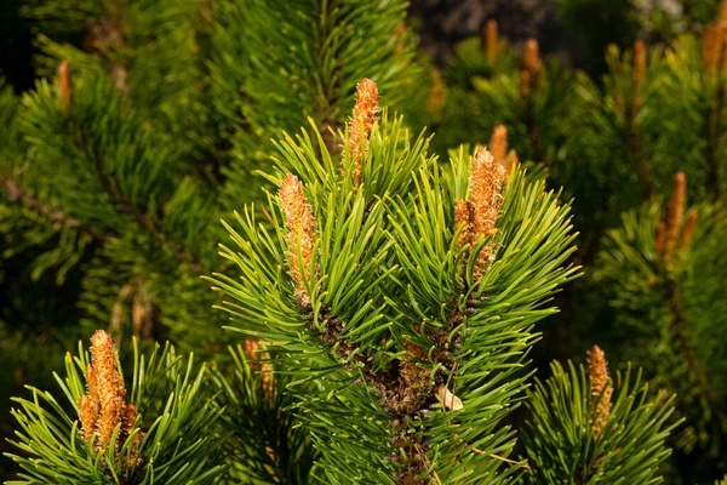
Operator: Looking at the brown bud at 107,400, how wide is it? A rough figure will do. Tell me briefly.
Robot: 15 mm, roughly.
Operator: In the actual world, the brown bud at 107,400 is how far from the yellow-brown male cone at 485,204? A rough figure will do. Tell me briefly.
Robot: Roughly 134 mm in a straight line.
Operator: Before I go further, how long is the yellow-brown male cone at 485,204? A rough figure will do. Answer in a sentence.
Robot: It measures roughly 39 mm.
Operator: What would a ruler say the brown bud at 107,400 is, lengthwise? A rough figure will do. Answer in a sentence.
Robot: That's around 43 mm.
Operator: camera to the brown bud at 107,400 distance pls
A rough figure will do. Tell me briefly.
Robot: Somewhere near 362 mm.
